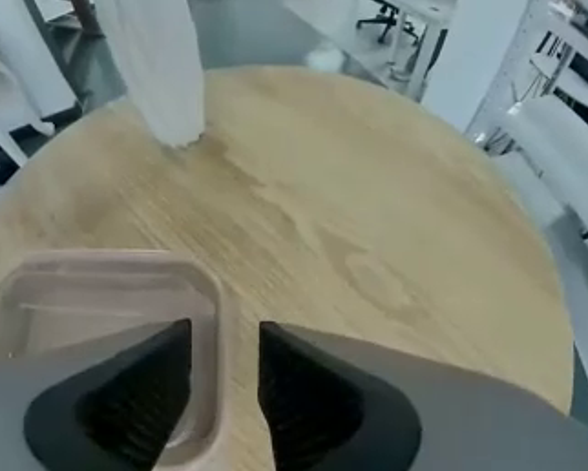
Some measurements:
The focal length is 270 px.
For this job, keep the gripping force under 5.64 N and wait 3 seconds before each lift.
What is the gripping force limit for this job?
5.64 N

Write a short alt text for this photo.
Gripper over a round wooden table

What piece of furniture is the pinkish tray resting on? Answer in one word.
table

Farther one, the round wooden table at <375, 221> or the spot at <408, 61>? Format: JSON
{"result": "spot at <408, 61>"}

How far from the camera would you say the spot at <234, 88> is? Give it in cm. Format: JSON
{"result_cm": 29.2}

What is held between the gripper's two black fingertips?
nothing

